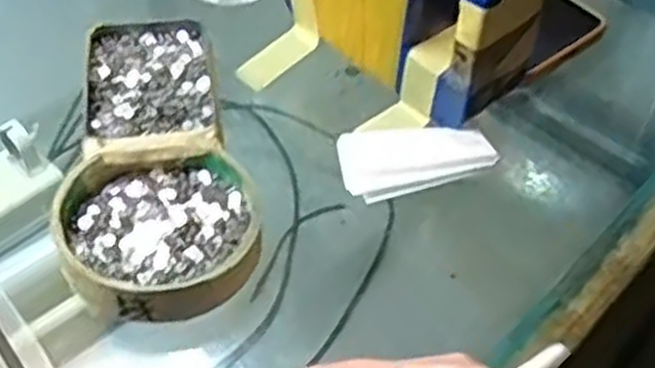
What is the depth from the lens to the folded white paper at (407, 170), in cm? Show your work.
Edges: (340, 172), (489, 142)
True size across the line of sight ≈ 7.0 cm
Size in pixels = sqrt((489 - 340)^2 + (172 - 142)^2) = 152 px
Focal length ≈ 830 px
Depth = focal length * true size / size in pixels = 830 * 7.0 / 152 = 38.2 cm
